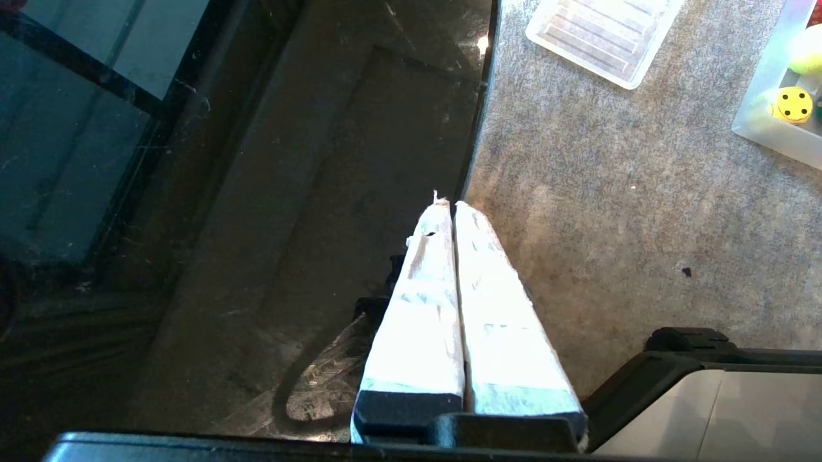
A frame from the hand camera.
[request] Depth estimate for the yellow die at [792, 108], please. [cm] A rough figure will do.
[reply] 55 cm
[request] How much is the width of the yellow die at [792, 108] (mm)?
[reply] 46 mm
